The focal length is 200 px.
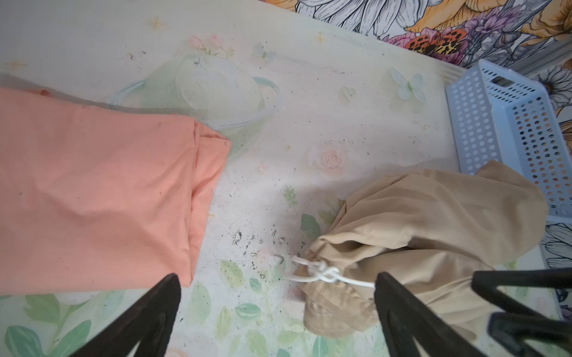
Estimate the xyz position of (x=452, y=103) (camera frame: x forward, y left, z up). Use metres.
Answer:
(0.515, -0.446, 0.164)

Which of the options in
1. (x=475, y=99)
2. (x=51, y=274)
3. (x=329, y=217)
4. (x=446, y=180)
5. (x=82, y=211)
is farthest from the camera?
(x=475, y=99)

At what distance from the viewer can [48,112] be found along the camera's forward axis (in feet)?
0.819

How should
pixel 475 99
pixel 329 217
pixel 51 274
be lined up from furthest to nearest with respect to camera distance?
pixel 475 99 > pixel 329 217 > pixel 51 274

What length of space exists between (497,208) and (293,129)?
39.8 centimetres

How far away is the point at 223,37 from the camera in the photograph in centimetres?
38.3

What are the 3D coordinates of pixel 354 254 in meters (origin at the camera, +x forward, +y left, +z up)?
(0.253, -0.095, -0.097)

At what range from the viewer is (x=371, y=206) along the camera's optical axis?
314 millimetres

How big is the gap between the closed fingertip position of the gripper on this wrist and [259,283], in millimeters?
228

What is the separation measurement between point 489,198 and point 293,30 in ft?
1.634

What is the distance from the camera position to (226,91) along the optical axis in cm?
35.7

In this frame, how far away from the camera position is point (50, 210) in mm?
233

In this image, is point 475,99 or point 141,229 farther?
point 475,99

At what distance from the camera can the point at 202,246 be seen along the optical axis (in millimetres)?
287

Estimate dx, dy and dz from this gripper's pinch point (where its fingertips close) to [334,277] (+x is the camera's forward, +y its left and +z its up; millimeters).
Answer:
(145, -67, -67)

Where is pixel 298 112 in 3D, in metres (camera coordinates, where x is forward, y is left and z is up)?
(0.389, -0.038, 0.109)

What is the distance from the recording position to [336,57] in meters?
0.455

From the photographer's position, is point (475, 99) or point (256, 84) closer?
point (256, 84)

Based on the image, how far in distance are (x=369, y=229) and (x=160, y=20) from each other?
0.470 metres

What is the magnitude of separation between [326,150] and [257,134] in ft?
0.446

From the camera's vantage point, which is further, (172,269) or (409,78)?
(409,78)

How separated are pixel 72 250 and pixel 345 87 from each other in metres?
0.502

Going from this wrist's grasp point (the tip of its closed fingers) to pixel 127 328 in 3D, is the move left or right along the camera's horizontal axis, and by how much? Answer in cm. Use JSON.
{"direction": "left", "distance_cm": 4.8}

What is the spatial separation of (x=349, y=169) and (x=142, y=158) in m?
0.343

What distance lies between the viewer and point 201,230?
0.938 feet

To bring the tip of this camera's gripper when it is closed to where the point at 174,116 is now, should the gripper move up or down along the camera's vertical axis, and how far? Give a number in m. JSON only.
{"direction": "up", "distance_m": 0.122}

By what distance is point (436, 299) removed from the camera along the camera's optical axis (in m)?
0.246
